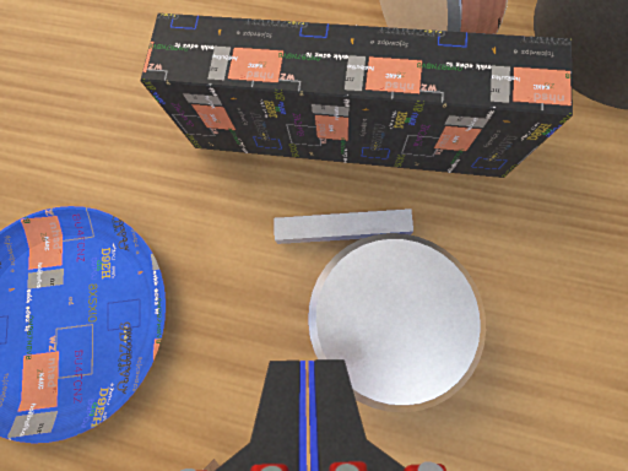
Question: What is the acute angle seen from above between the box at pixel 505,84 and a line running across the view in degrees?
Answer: 8°.

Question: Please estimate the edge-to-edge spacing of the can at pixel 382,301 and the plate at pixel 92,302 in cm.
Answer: 8 cm.

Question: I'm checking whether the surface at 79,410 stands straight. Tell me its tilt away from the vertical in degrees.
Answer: 65°.

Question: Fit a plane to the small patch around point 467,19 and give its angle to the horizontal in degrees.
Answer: 67°.

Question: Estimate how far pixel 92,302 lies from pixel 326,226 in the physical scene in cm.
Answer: 15 cm.

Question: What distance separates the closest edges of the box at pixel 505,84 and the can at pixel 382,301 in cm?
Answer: 5 cm.

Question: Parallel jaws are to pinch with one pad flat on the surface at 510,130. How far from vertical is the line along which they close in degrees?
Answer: 90°.

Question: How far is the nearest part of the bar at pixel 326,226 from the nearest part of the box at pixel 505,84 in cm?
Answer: 3 cm.

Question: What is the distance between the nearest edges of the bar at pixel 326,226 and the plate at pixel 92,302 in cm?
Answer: 7 cm.

